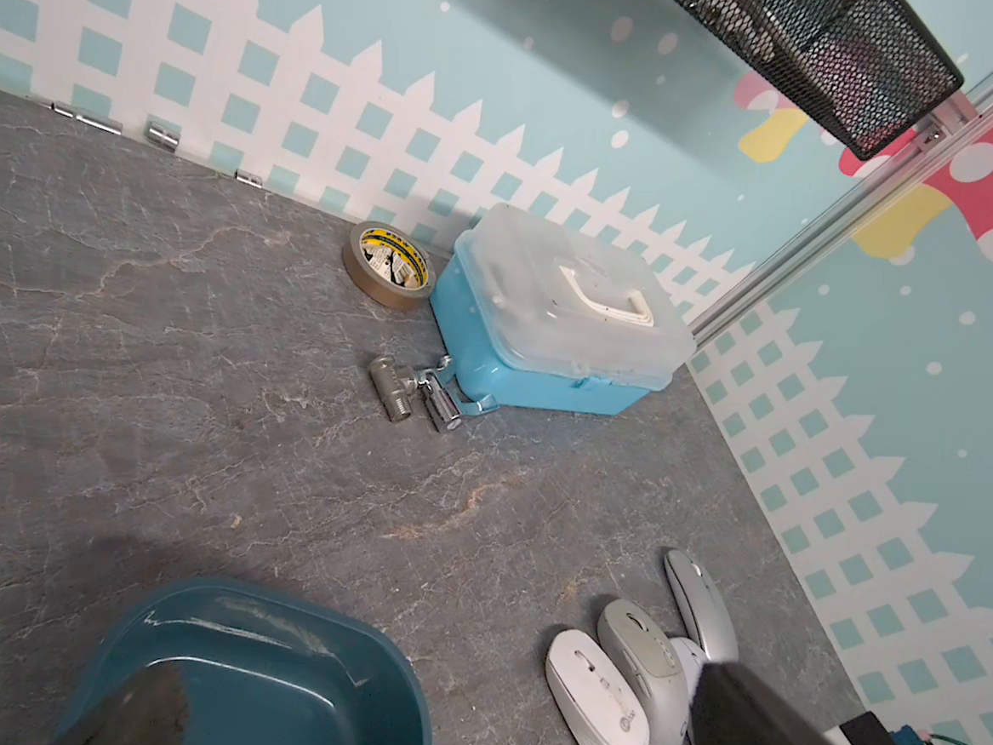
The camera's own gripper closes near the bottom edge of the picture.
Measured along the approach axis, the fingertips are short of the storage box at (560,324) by 40.3 centimeters.
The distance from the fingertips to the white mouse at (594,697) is 37.6 centimeters.
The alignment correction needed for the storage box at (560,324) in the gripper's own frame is 11.4 centimeters to the right and 9.8 centimeters down.
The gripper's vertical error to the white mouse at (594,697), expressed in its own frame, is 28.9 centimeters down.
